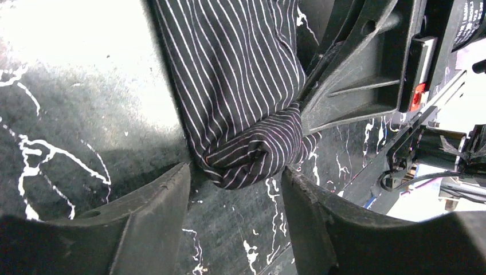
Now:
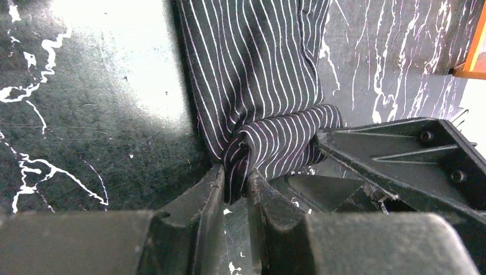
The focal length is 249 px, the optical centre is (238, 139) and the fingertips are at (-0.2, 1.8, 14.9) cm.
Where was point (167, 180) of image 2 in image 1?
[165, 157]
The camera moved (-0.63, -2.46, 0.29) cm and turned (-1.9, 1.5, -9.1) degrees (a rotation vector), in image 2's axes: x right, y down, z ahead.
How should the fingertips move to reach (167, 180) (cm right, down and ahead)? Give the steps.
Same point in image 1: (165, 157)
Lens distortion: small
With the camera's turn undone = (165, 157) rotated by (1.9, -1.5, 9.1) degrees = (157, 136)
Parallax in y = 136 − 180 = -44 px
Pixels from centre = 136 − 139 = -3 px
Depth = (focal length × move down − pixels from centre × move ahead) ÷ parallax = (249 × (-2.46) − (-3) × 0.29) ÷ (-44) = (-612.54 − (-0.87)) ÷ (-44) = -611.67 ÷ (-44) = 13.9 cm
Right of the camera = (x − centre x) × depth ÷ focal length = (167 − 238) × 13.9 ÷ 249 = -4.0 cm
Down from the camera = (y − centre y) × depth ÷ focal length = (180 − 139) × 13.9 ÷ 249 = 2.3 cm
From the fingertips = (right, down, depth) − fingertips = (-4.0, 2.3, 13.9) − (-0.2, 1.8, 14.9) = (-3.8, 0.5, -1.0) cm
Between the fingers? maybe
